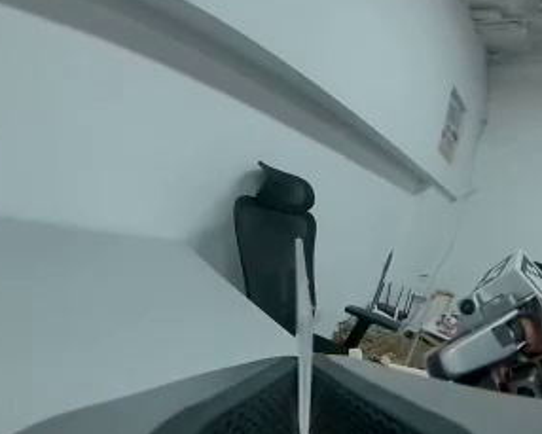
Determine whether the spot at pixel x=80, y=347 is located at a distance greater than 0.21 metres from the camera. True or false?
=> true
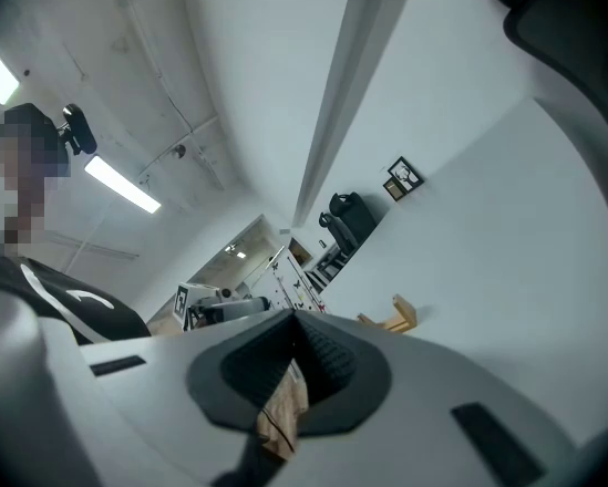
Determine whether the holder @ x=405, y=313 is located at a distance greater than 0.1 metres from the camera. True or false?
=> true
